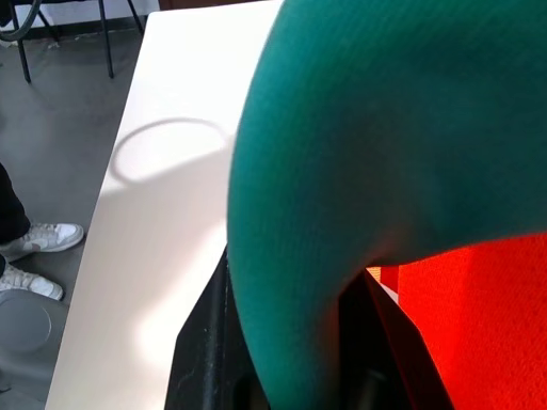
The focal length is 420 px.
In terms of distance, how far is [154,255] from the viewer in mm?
291

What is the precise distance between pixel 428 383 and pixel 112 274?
0.27m

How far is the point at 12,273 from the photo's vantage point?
1.21m

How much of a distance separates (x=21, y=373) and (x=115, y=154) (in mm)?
191

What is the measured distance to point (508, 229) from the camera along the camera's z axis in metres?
0.07

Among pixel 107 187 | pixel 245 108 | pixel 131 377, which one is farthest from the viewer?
pixel 107 187

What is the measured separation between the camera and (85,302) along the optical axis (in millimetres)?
284

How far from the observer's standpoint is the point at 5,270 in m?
1.21

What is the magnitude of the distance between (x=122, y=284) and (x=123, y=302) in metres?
0.01

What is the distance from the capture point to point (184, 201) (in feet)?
1.06

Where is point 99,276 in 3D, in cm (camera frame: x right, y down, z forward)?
(-12.4, 5.1, 29.2)

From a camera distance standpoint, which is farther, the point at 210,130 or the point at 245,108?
the point at 210,130

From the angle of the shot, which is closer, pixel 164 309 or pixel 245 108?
pixel 245 108

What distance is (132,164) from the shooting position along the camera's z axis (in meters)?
0.36

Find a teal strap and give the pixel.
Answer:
(360,163)

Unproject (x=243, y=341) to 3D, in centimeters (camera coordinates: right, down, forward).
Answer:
(-0.4, 2.0, 6.1)

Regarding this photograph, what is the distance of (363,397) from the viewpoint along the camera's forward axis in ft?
0.20

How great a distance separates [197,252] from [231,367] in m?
0.23
